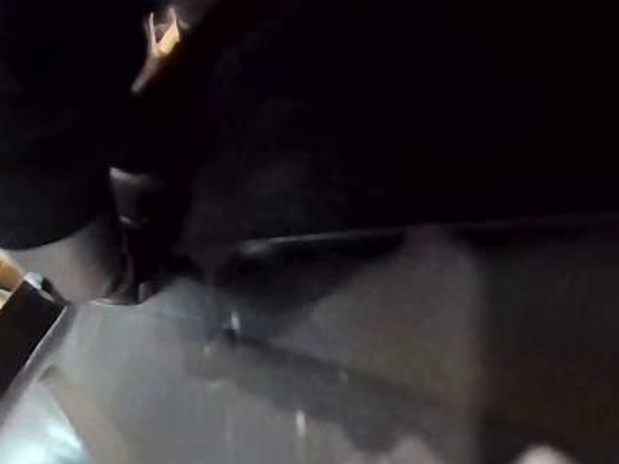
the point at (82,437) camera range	4 inches.
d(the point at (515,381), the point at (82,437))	4 inches.
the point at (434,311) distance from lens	3 inches.
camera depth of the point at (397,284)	3 inches.
